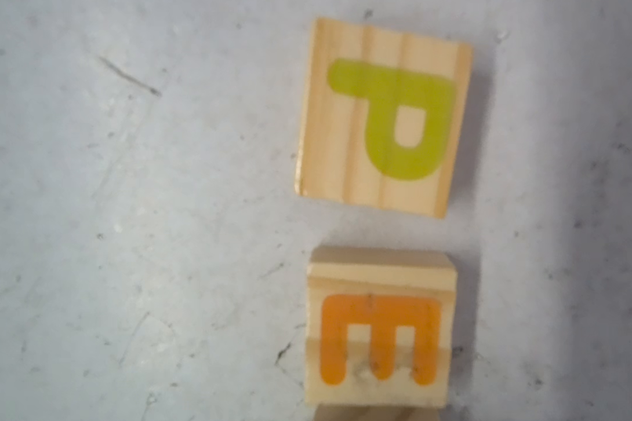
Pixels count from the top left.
The estimated width of the block at (386, 80) is 2.9 centimetres.
